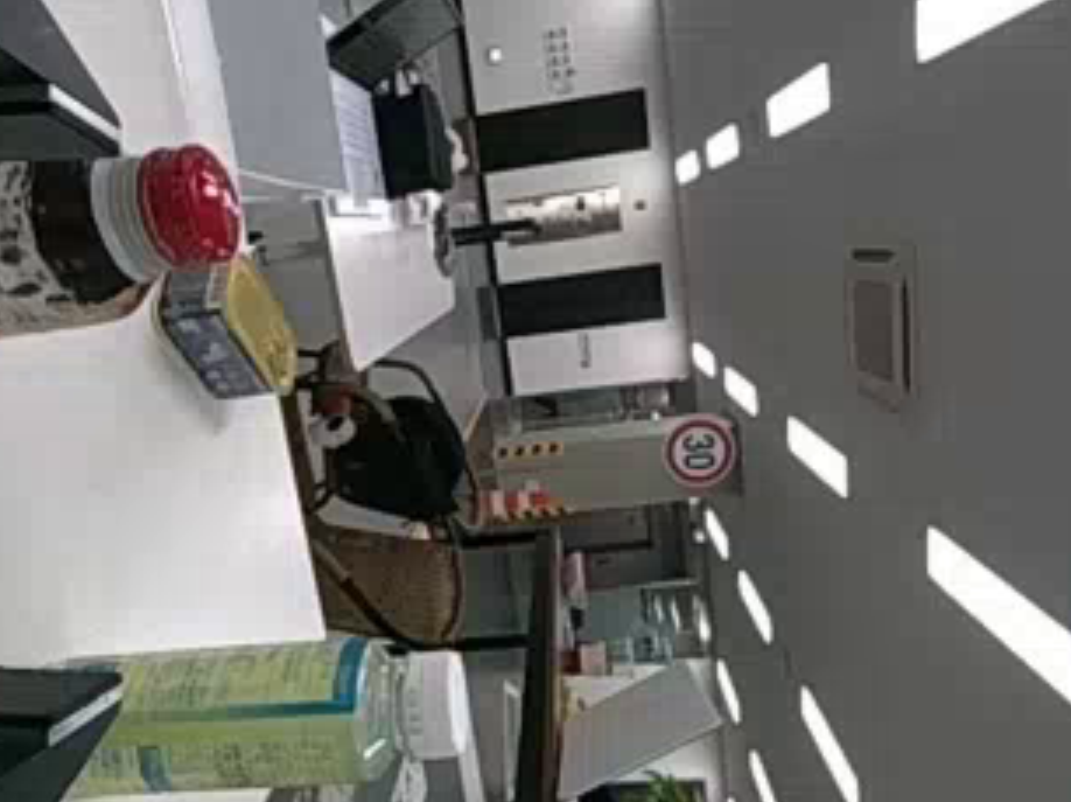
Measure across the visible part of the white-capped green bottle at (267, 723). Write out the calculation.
Real size ≈ 5.0 cm
Opposite edges: (264, 649), (271, 786)
Size in pixels = √((271 − 264)² + (786 − 649)²) = 137 px
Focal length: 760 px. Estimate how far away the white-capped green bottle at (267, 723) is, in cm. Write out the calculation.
Depth = focal length × real size / size in pixels = 760 × 5.0 / 137 = 27.7 cm
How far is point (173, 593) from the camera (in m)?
0.445
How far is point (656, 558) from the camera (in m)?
8.344
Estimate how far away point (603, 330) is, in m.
8.013
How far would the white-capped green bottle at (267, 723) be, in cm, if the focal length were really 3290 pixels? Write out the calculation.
Depth = focal length × real size / size in pixels = 3290 × 5.0 / 137 = 120.1 cm
